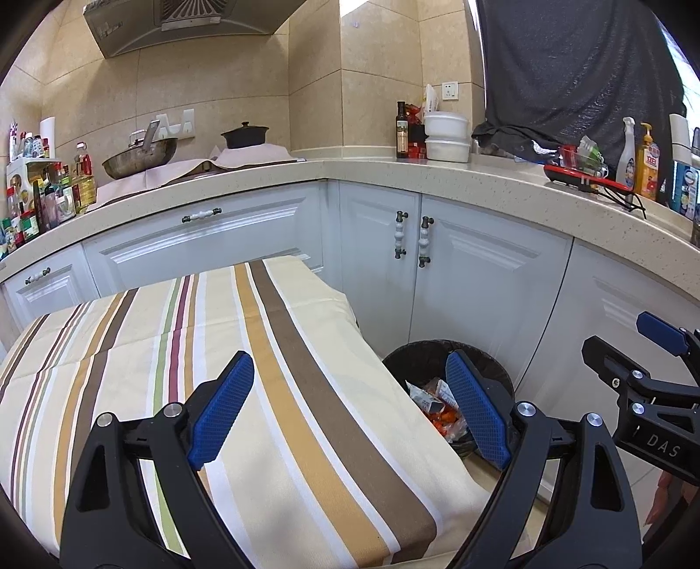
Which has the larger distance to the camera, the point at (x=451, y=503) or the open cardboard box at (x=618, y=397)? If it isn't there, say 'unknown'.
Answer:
unknown
From where this photo was taken, how far away is the striped tablecloth at (x=174, y=372), in inches? If it isn't there, say 'unknown'.
Answer:
The camera is separated from the striped tablecloth at (x=174, y=372) by 10 inches.
